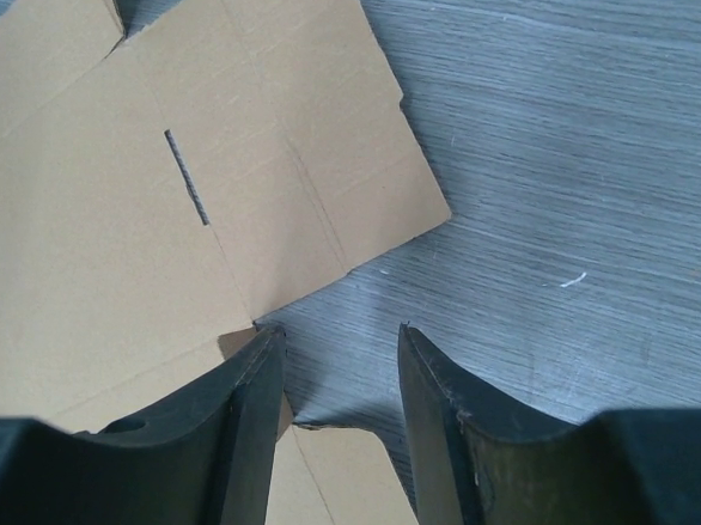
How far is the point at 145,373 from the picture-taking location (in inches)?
11.02

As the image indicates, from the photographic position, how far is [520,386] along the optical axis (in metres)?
0.223

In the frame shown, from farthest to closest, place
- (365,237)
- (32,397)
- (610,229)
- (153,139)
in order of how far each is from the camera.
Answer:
(32,397)
(153,139)
(365,237)
(610,229)

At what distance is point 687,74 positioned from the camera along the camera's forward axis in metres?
0.200

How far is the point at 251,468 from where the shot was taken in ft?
0.311

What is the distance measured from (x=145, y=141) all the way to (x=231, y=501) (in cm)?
24.5

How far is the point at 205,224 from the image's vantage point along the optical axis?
265 mm

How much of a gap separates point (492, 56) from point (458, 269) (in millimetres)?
100

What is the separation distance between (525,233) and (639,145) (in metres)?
0.060

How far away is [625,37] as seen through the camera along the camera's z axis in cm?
20.5

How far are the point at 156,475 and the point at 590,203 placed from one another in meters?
0.213

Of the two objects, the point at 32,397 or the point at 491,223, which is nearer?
the point at 491,223

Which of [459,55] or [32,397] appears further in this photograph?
[32,397]

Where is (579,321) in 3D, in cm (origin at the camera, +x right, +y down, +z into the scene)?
(10.5, 2.7, 21.5)

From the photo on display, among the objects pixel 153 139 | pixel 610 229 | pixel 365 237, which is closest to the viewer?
pixel 610 229

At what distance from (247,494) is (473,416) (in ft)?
0.157

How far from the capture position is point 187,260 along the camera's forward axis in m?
0.269

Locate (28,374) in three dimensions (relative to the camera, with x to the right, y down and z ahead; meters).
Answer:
(-0.215, 0.075, 0.306)

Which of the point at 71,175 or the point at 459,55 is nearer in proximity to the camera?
the point at 459,55

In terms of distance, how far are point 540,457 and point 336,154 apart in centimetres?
21.3

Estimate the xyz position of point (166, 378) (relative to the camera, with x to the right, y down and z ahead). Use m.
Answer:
(-0.109, 0.069, 0.276)

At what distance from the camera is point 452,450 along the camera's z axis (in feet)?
0.232

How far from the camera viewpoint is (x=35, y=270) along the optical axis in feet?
0.985
